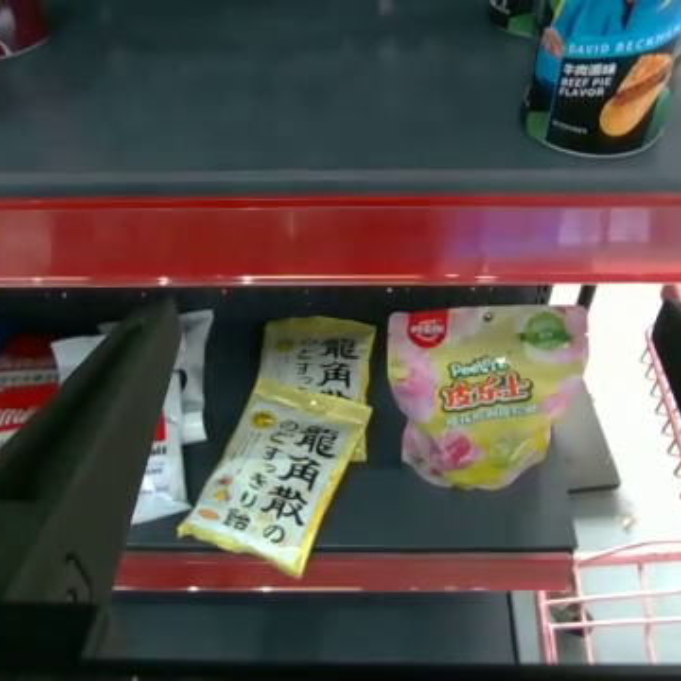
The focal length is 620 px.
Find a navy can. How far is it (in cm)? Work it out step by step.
Position in the image: (615, 44)
Opposite edges: (536, 56), (675, 84)
Span in pixels = √((675 − 536)² + (84 − 56)²) = 142 px
Physical span ≈ 6.0 cm
Distance = focal length × physical span / span in pixels = 620 × 6.0 / 142 = 26.2 cm
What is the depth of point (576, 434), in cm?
130.7
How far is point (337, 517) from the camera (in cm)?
64.7
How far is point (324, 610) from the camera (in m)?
1.01
